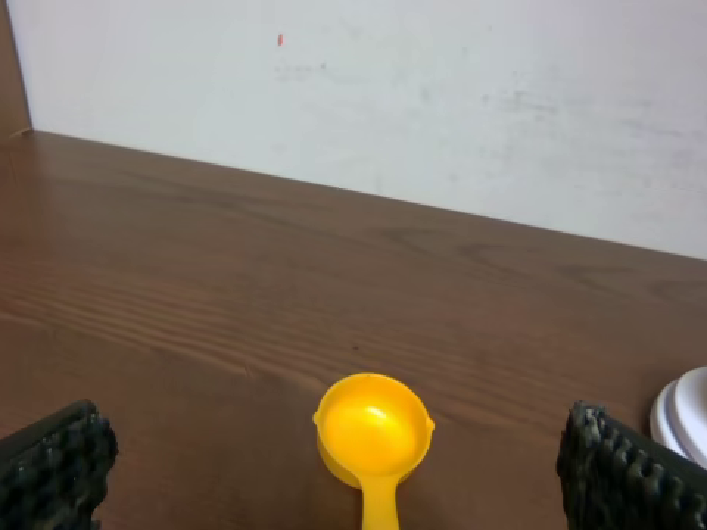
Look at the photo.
Operator: Is pixel column 452, row 65 nearer than 0.3 m to the camera or not?
A: No
B: Yes
Robot: A: No
Operator: Identify whichever of pixel column 180, row 421 and pixel column 280, row 158 lies farther from the camera.
A: pixel column 280, row 158
B: pixel column 180, row 421
Robot: A: pixel column 280, row 158
Operator: how much deeper in the frame is pixel column 323, row 115 than pixel column 637, row 340
A: 0.17 m
B: 0.11 m
Robot: A: 0.17 m
Operator: Please determine how far apart pixel column 423, row 65 and pixel column 280, row 158 are.
A: 0.05 m
B: 0.21 m
C: 0.44 m
D: 0.10 m
Robot: B: 0.21 m
Operator: From where this photo was taken, how far away is pixel column 423, row 65?
A: 0.29 m
B: 0.54 m
Robot: B: 0.54 m
Operator: Give an estimate of the distance between pixel column 180, row 421 and pixel column 637, row 340.
A: 0.54 m
B: 0.37 m
C: 1.14 m
D: 0.78 m
Robot: B: 0.37 m
Operator: From the camera's point of view, is pixel column 560, row 130 more than 1.2 m away?
A: Yes
B: No
Robot: B: No
